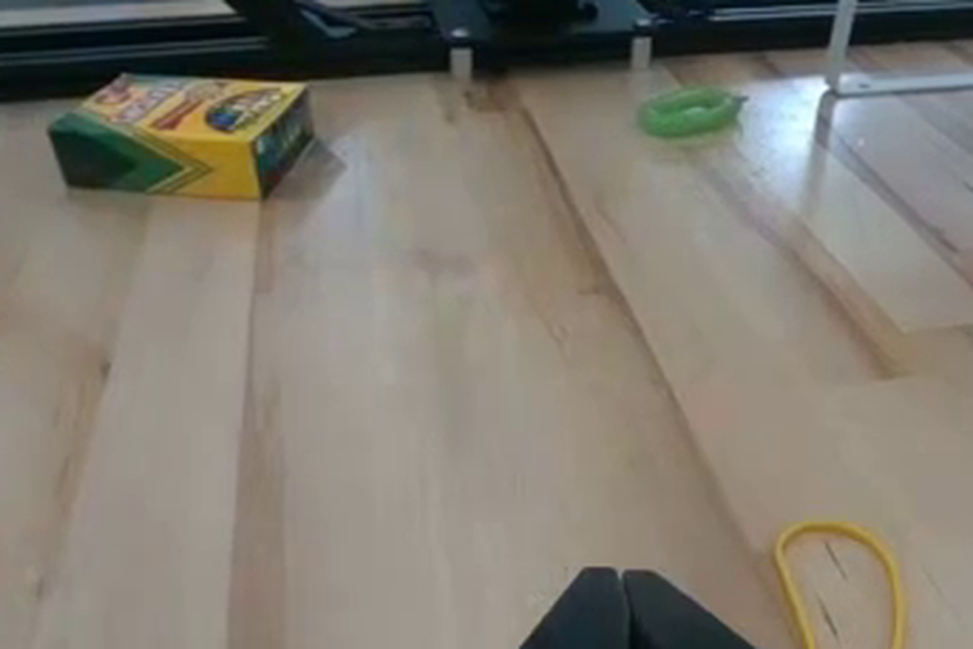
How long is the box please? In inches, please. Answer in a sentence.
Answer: Judging from the image, the box is about 4.4 in long.
